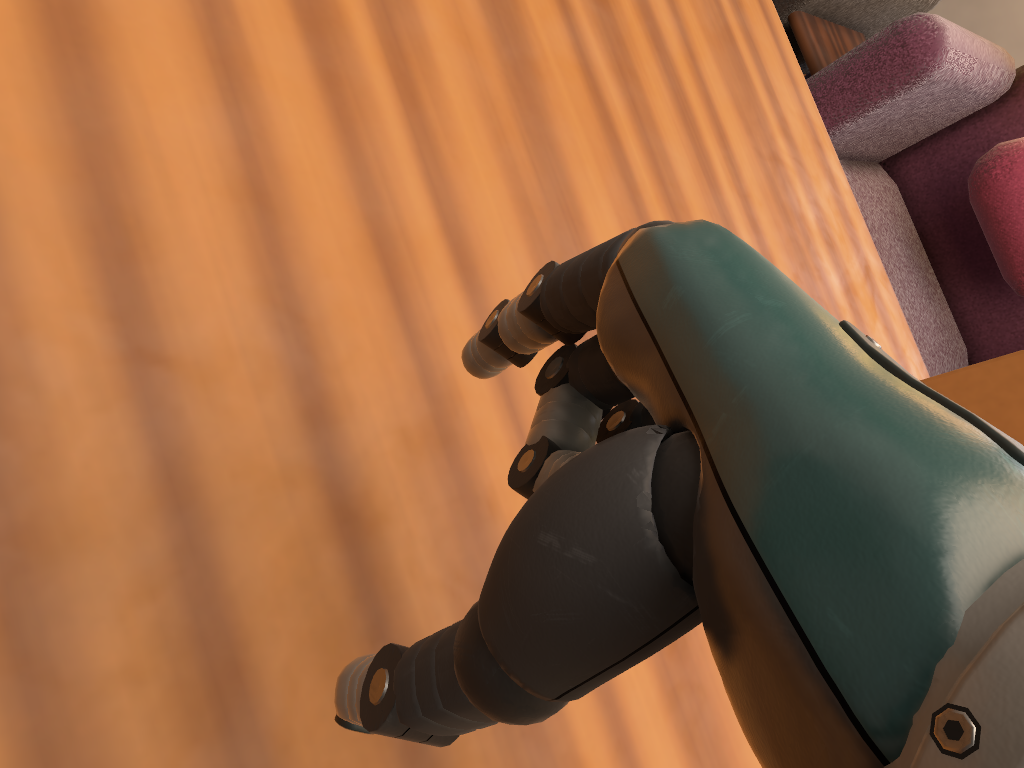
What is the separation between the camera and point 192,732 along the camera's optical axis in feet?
0.656

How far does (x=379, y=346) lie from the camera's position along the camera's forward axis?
0.276 metres

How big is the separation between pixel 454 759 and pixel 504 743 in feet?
0.070

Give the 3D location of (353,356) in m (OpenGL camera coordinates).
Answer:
(-0.058, 0.010, -0.268)

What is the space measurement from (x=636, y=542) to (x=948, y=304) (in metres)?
2.058

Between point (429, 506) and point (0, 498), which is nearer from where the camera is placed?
point (0, 498)

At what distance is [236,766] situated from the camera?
204 mm

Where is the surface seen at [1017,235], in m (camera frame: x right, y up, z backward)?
(1.028, 0.302, -1.499)

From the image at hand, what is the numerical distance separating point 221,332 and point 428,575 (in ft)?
0.356

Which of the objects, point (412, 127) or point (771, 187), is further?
point (771, 187)

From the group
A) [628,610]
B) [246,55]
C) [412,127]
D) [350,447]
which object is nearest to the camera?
[628,610]

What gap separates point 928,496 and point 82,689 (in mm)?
201

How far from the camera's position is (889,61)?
1.346 m

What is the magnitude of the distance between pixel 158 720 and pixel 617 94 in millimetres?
389

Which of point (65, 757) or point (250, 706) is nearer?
point (65, 757)

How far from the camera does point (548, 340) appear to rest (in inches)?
7.53

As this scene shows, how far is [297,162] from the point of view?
10.96 inches

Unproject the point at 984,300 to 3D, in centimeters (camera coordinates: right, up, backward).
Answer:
(114.3, 20.2, -178.2)

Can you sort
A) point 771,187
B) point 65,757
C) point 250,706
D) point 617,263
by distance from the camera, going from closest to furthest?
point 617,263 → point 65,757 → point 250,706 → point 771,187

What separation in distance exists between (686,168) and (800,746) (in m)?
0.432

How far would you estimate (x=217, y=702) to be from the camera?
20.6 cm

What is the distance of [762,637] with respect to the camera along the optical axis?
77mm

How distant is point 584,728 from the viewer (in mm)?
282
